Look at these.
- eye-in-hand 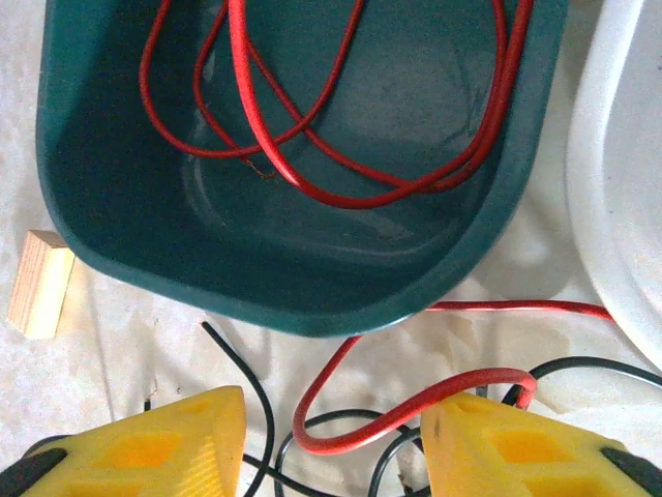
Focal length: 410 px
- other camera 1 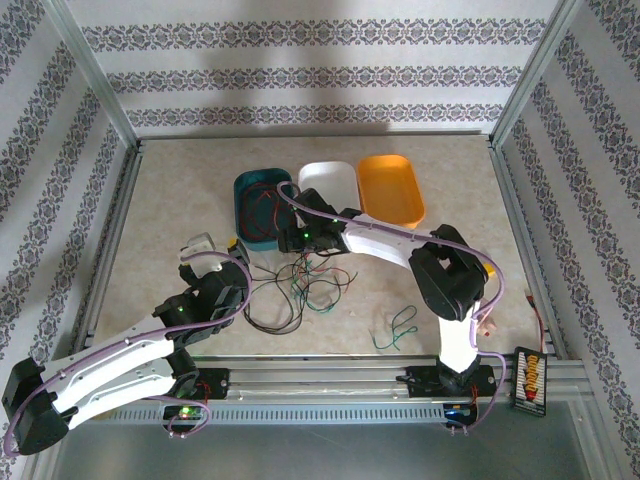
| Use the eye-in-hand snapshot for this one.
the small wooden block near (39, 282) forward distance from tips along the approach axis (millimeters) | 137 |
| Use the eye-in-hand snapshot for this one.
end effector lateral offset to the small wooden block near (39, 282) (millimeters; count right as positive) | -171 |
